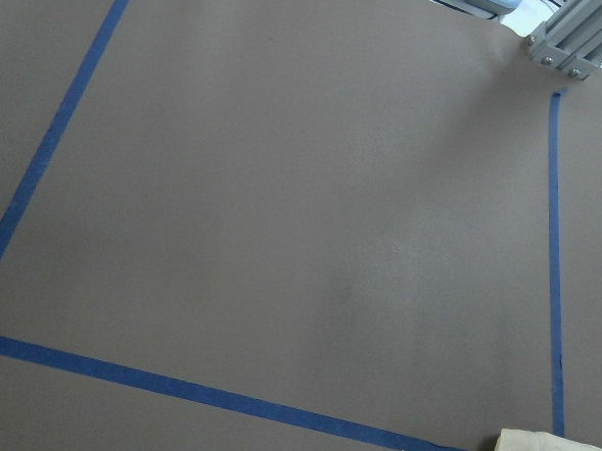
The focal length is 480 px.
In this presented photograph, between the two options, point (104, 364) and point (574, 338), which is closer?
point (104, 364)

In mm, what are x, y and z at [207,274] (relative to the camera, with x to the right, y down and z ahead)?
(-61, 33, 313)

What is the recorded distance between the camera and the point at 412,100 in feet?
1.362

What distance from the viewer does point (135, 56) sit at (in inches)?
13.99

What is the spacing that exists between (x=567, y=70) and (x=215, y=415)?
45.8 cm

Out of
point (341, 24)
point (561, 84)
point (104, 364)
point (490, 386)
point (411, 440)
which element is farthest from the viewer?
point (561, 84)

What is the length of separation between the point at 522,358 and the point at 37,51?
0.418m

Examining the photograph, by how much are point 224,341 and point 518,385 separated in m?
0.217

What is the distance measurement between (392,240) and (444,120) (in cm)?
12.9

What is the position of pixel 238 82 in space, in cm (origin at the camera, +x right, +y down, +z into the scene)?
(-4.9, -11.2, 37.2)

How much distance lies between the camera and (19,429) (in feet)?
0.835

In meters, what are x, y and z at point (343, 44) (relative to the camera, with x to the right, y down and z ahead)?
(0.037, -0.158, 0.416)

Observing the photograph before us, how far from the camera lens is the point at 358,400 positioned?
31.1cm

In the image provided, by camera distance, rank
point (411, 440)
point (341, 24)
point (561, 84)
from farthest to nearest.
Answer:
point (561, 84) → point (341, 24) → point (411, 440)

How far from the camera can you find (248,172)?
13.67 inches

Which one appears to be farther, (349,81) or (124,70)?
(349,81)

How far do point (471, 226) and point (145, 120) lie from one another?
10.38 inches

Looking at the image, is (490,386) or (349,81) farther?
(349,81)

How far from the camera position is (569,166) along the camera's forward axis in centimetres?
43.9

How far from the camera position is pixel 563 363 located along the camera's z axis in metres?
0.364

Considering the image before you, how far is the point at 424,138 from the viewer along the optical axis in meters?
0.404

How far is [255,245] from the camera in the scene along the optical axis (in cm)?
32.9

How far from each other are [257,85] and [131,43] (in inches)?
3.89
